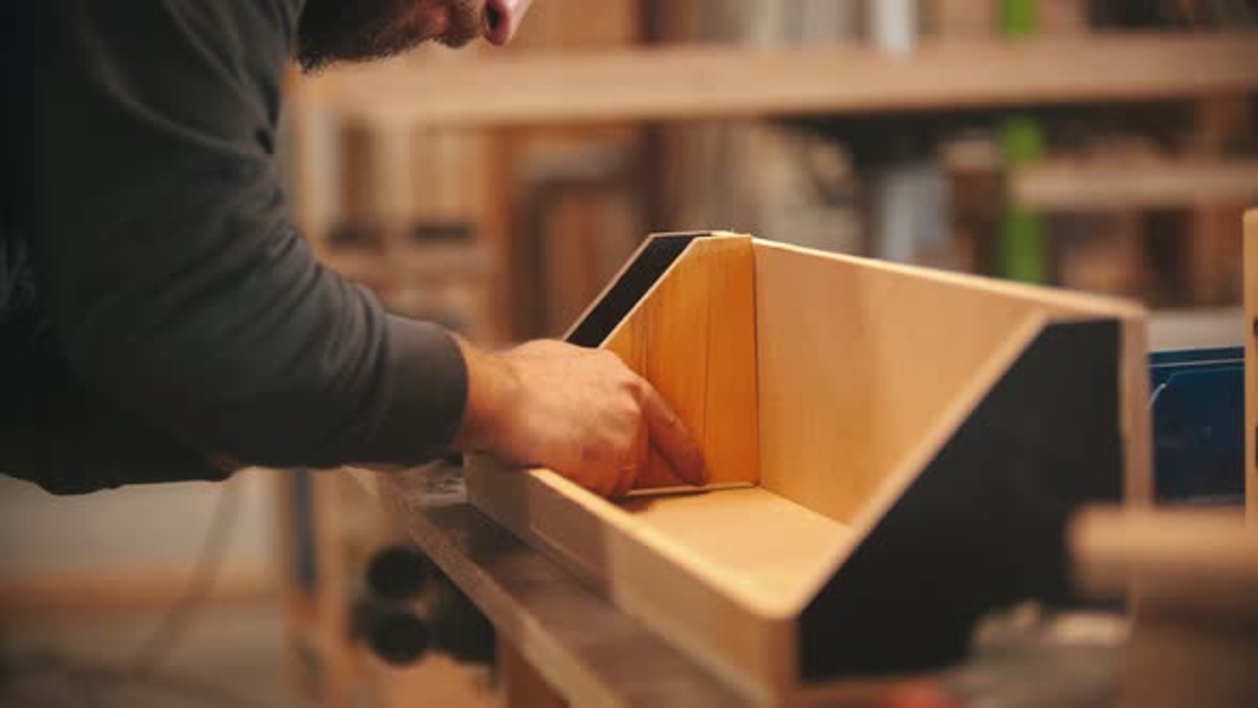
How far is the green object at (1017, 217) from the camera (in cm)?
509.9
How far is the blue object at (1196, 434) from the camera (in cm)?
213.4
